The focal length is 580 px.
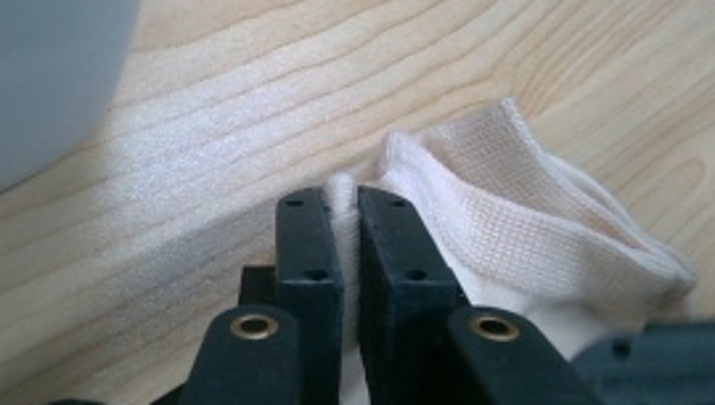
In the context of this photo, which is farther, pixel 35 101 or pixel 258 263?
pixel 258 263

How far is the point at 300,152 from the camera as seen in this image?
0.144m

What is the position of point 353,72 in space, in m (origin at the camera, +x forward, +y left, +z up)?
(0.165, 0.002, 0.037)

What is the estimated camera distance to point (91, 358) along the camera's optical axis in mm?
101

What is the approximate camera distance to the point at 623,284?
139 millimetres

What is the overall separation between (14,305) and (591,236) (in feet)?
0.393

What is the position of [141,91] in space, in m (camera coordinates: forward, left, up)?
(0.131, 0.051, 0.026)

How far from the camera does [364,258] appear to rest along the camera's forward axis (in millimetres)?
94

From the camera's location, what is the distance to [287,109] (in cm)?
14.8

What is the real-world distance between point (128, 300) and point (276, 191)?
4.3 cm

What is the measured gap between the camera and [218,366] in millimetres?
63

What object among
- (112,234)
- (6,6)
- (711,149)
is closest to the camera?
(6,6)

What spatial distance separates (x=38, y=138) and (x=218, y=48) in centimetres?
6.2

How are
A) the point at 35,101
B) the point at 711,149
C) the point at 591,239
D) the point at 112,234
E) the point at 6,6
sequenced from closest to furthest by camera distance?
the point at 6,6
the point at 35,101
the point at 112,234
the point at 591,239
the point at 711,149

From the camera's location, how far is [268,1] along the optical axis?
0.164m

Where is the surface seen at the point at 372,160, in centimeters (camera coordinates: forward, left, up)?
(15.3, -0.3, 1.1)

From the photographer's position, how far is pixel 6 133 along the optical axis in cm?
8.7

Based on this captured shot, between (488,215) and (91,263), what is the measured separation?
8.3cm

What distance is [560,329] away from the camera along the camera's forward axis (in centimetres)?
13.7

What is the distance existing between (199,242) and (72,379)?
37mm

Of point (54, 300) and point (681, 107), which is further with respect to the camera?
point (681, 107)

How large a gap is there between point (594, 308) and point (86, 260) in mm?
116

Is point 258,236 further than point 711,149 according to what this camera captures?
No
